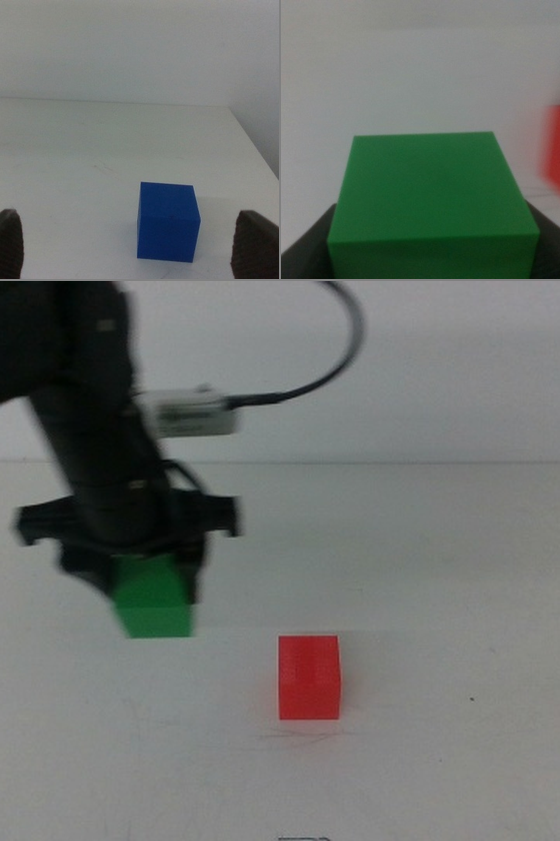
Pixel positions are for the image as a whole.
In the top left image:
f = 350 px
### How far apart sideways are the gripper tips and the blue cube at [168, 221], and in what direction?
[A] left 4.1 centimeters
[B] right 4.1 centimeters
[B]

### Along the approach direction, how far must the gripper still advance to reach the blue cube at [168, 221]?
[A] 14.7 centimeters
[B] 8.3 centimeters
[A]

